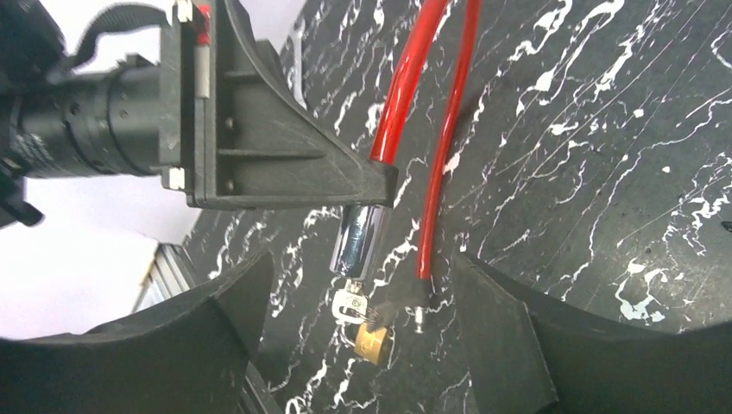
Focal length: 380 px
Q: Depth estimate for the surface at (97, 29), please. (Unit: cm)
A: Roughly 18.0 cm.
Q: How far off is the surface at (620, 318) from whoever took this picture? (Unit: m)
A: Roughly 0.263 m.
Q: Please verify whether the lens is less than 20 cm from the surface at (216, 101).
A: Yes.
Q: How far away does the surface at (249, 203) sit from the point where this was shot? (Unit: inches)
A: Roughly 6.7 in.
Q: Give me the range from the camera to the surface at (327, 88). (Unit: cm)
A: Roughly 51.0 cm.
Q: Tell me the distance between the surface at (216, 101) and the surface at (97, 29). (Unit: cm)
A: Roughly 7.5 cm.
